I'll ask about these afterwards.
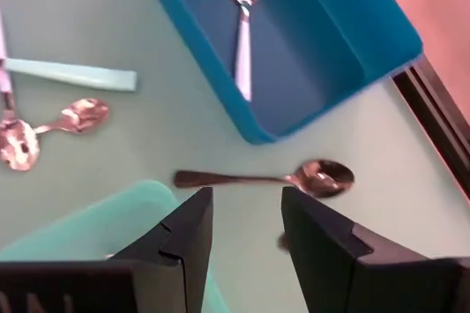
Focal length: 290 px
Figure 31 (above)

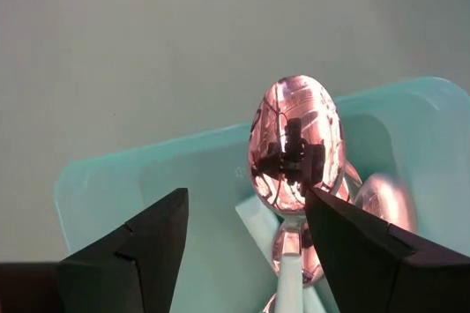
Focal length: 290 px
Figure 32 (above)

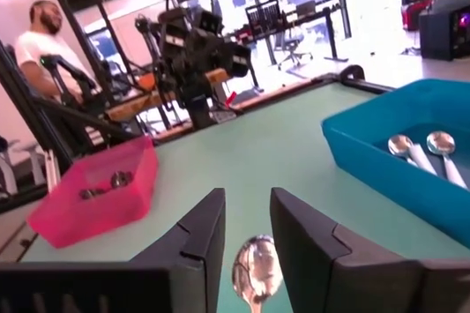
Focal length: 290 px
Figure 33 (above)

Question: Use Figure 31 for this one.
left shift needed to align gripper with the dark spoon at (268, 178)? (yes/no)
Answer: No

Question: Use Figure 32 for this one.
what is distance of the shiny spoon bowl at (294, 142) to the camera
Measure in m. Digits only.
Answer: 0.115

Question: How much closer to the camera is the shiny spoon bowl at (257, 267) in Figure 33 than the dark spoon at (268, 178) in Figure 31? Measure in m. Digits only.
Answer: 0.070

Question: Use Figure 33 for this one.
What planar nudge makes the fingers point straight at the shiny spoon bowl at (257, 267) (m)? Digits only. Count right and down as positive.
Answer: (0.011, 0.094)

